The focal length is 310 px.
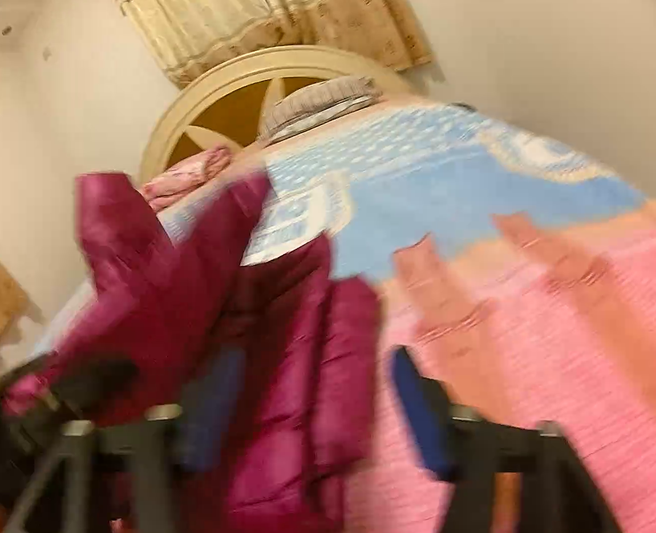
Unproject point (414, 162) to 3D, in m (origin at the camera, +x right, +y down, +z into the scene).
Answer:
(0.155, -0.186, 0.519)

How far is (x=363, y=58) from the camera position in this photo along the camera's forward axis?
140.0cm

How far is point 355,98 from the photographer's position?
1.281 meters

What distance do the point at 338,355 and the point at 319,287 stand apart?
75mm

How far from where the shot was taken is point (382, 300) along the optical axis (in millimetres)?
281

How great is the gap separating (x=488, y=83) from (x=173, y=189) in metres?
1.846

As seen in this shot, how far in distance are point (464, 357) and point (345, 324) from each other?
0.306 feet

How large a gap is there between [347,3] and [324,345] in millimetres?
1798

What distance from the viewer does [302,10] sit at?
1.278 metres

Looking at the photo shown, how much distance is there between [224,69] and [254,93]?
239mm

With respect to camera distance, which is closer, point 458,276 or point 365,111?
point 458,276

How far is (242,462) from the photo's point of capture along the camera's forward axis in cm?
16.2

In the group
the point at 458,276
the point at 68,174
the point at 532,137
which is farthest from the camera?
the point at 68,174

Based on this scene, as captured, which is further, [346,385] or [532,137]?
[532,137]

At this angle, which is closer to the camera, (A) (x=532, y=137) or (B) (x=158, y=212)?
(A) (x=532, y=137)

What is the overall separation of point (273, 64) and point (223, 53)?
33.0 cm

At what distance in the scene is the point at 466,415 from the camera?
7.4 cm

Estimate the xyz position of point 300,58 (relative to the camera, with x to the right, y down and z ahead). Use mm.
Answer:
(-138, -1129, 1414)

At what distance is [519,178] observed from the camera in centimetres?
35.4

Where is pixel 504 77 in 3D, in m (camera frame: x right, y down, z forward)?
(1.034, -1.090, 1.336)

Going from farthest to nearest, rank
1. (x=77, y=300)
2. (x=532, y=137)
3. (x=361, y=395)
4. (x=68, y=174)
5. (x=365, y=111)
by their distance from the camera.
(x=68, y=174) → (x=365, y=111) → (x=77, y=300) → (x=532, y=137) → (x=361, y=395)

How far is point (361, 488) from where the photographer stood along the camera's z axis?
5.69 inches

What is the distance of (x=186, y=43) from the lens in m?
1.362
